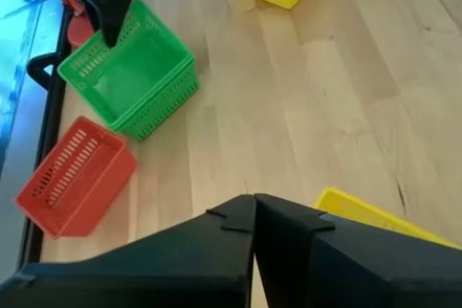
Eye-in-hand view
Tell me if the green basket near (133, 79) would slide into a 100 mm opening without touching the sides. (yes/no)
no
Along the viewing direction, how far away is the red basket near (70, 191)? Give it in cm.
52.1 cm
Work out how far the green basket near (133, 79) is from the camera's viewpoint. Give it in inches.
21.7 in
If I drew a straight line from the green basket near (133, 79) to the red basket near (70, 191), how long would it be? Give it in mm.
202 mm
